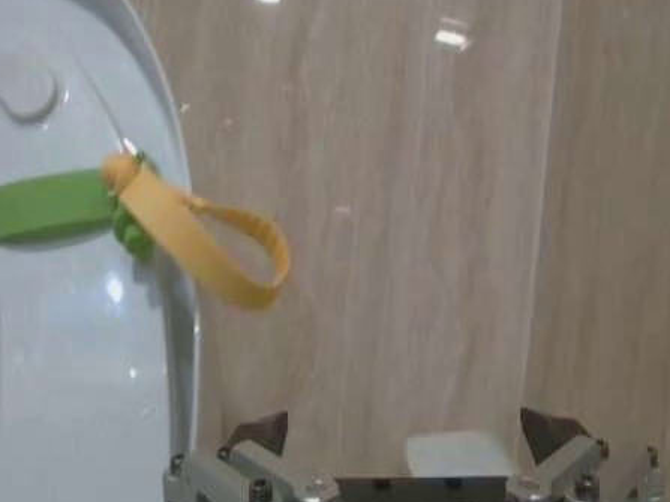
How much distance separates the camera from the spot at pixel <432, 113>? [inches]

approx. 22.6 in

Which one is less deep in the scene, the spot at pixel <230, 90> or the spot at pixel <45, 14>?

the spot at pixel <45, 14>

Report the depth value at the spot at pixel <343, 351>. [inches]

approx. 22.0 in

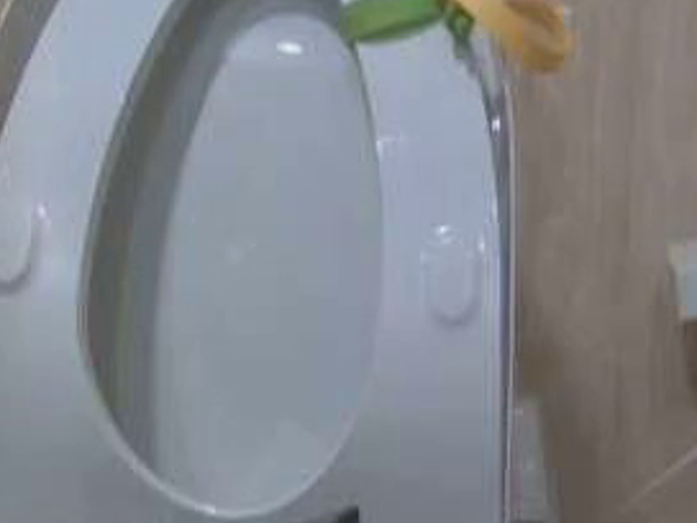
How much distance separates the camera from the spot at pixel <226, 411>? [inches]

approx. 25.2 in

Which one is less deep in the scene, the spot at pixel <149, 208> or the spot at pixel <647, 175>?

the spot at pixel <149, 208>

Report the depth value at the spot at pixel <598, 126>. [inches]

approx. 33.0 in

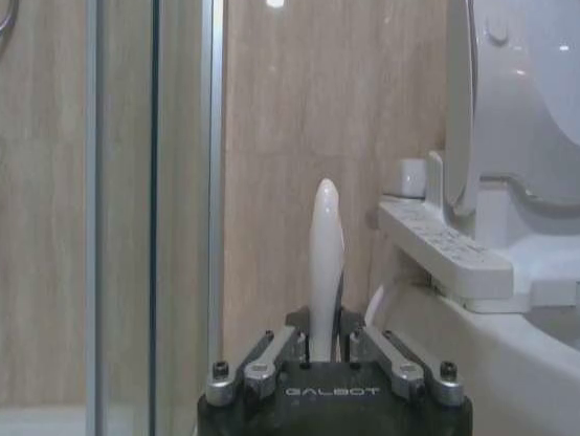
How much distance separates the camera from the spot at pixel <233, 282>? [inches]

approx. 32.6 in

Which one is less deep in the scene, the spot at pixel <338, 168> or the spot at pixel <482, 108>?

the spot at pixel <482, 108>

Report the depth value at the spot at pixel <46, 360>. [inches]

approx. 32.4 in

